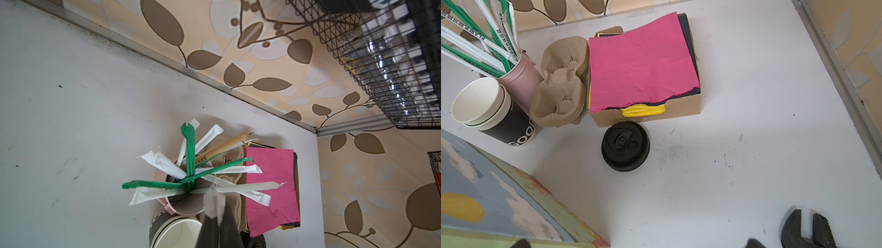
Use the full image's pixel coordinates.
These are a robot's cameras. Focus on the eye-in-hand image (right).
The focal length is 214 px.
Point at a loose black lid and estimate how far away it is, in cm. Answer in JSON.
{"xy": [625, 145], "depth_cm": 37.6}
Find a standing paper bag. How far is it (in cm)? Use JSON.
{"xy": [458, 175], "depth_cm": 16.5}
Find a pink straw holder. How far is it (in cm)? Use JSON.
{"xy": [520, 76], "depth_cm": 41.4}
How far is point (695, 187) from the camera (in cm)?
34.4
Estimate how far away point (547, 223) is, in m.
0.213
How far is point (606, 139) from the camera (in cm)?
38.8
